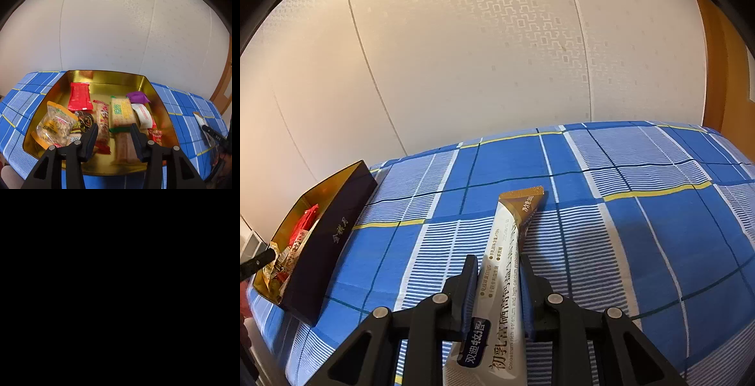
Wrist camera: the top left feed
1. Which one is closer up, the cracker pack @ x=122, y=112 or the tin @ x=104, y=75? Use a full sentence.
Between the cracker pack @ x=122, y=112 and the tin @ x=104, y=75, the lens is nearest to the cracker pack.
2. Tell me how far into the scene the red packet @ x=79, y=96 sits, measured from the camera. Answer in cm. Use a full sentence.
Measured from the camera, the red packet @ x=79, y=96 is 22.1 centimetres away.
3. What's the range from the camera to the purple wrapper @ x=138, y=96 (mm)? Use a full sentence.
The estimated depth of the purple wrapper @ x=138, y=96 from the camera is 234 millimetres.
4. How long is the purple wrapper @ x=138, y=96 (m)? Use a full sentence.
At its longest, the purple wrapper @ x=138, y=96 measures roughly 0.059 metres.
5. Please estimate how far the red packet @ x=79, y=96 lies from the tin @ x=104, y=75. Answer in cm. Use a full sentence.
The Euclidean distance from the red packet @ x=79, y=96 to the tin @ x=104, y=75 measures 11.7 centimetres.
